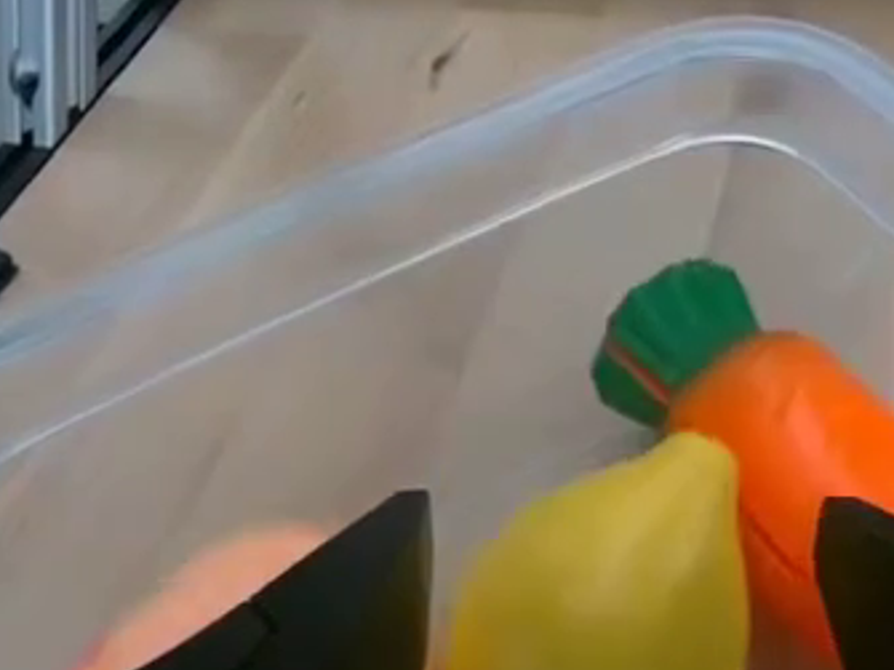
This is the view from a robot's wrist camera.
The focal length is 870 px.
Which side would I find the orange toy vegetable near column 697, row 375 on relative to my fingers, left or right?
Right
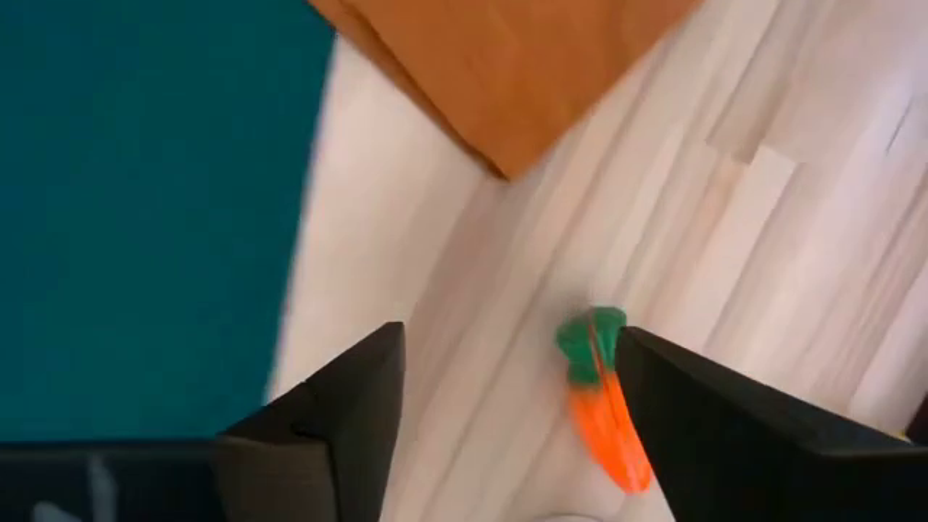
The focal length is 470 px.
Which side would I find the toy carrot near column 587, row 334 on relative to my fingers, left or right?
Right
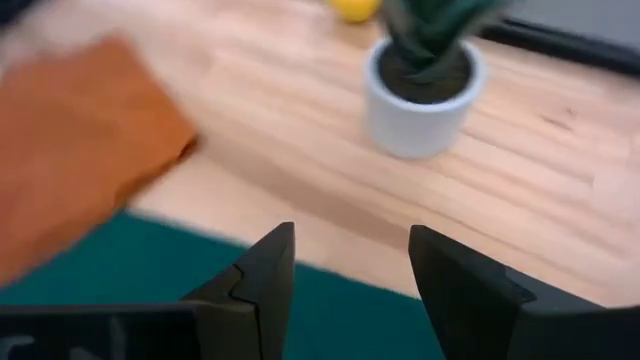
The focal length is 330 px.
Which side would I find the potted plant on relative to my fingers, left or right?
Right
